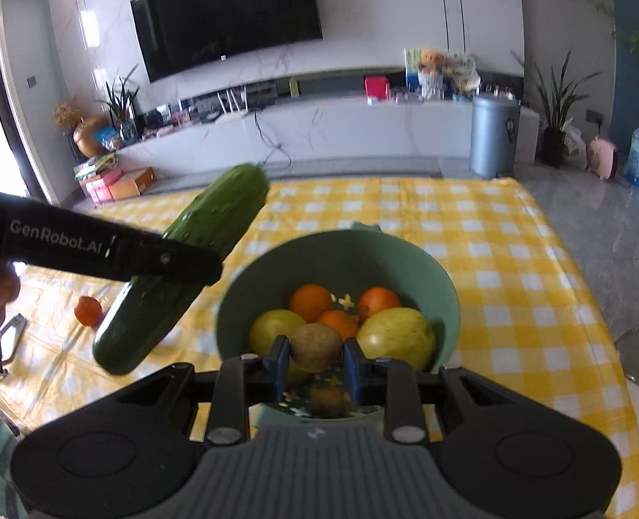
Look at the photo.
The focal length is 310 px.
How far away does the spot at (273, 90) sit from the point where this was shot? Reply in plain English. The camera sees the spot at (273, 90) at a depth of 6 feet.
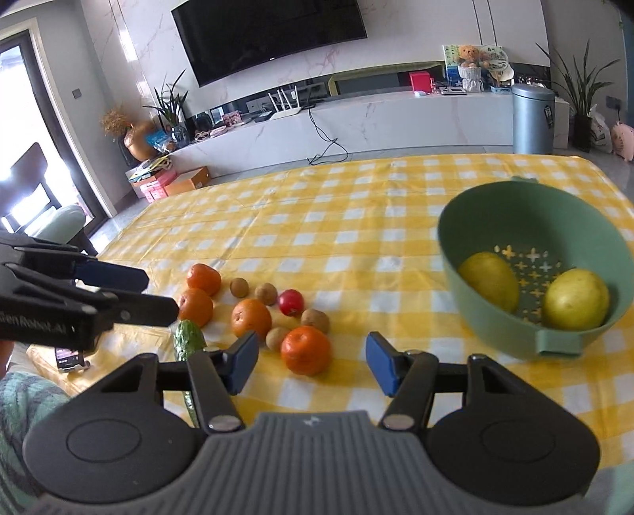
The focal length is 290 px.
How far away does the spot at (245, 290) sit from the point where this was shot? Reply in plain English. The camera sees the spot at (245, 290) at a depth of 1 foot.
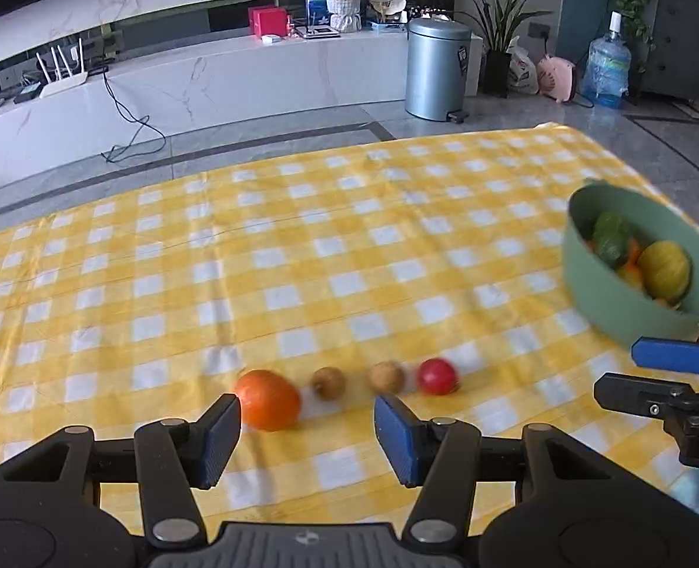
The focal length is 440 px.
How far away does the spot at (111, 9) sit from the point where this was shot? Reply in plain English. The camera sees the spot at (111, 9) at a depth of 4 feet.
